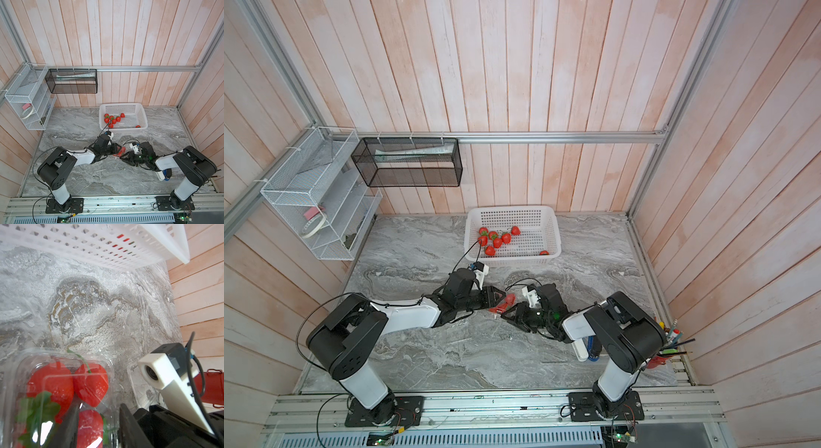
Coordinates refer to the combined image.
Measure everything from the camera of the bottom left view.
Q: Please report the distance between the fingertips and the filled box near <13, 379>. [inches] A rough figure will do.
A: 3 in
